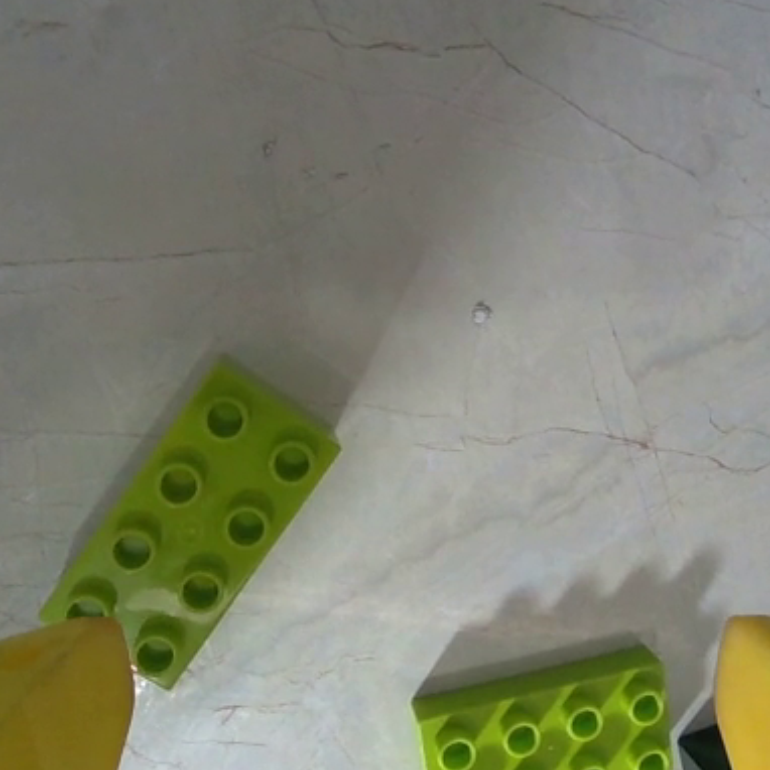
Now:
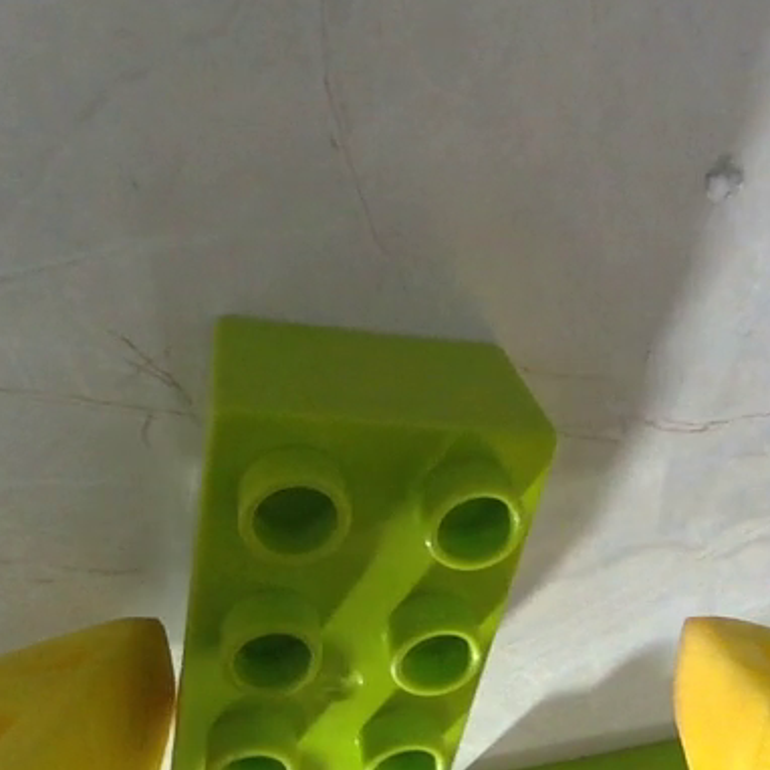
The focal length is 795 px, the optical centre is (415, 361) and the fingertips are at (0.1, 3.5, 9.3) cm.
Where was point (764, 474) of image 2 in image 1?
[554, 468]
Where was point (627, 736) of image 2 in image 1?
[526, 661]
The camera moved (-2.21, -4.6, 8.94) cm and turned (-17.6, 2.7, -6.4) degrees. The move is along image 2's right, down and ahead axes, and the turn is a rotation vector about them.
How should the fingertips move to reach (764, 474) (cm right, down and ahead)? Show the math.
In image 1: (554, 468)
Lens distortion: small
Corrected for the turn = (554, 468) rotated by (17.6, -2.7, 6.4) degrees = (517, 235)
Parallax in x = 517 - 764 = -247 px
Pixels from centre = 517 - 415 = 102 px
Depth = (focal length * move right - pixels from centre * move ahead) / parallax = (795 * (-2.21) - 102 * 8.94) / (-247) = (-1756.95 - 911.88) / (-247) = -2668.83 / (-247) = 10.8 cm
Right of the camera = (x - centre x) * depth / focal length = (764 - 415) * 10.8 / 795 = 4.7 cm
Down from the camera = (y - centre y) * depth / focal length = (474 - 361) * 10.8 / 795 = 1.5 cm
Offset = (right, down, depth) - fingertips = (4.7, 1.5, 10.8) - (0.1, 3.5, 9.3) = (4.6, -2.0, 1.5) cm
Between the fingers? no
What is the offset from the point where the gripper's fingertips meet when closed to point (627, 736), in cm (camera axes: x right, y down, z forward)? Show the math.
In image 1: (526, 661)
Lens distortion: small
Corrected for the turn = (526, 661) rotated by (17.6, -2.7, 6.4) degrees = (463, 411)
Parallax in y = 411 - 736 = -325 px
Pixels from centre = 411 - 361 = 50 px
Depth = (focal length * move down - pixels from centre * move ahead) / parallax = (795 * (-4.6) - 50 * 8.94) / (-325) = (-3657 - 447) / (-325) = -4104 / (-325) = 12.6 cm
Right of the camera = (x - centre x) * depth / focal length = (627 - 415) * 12.6 / 795 = 3.4 cm
Down from the camera = (y - centre y) * depth / focal length = (736 - 361) * 12.6 / 795 = 5.9 cm
Offset = (right, down, depth) - fingertips = (3.4, 5.9, 12.6) - (0.1, 3.5, 9.3) = (3.3, 2.4, 3.3) cm
Between the fingers? no
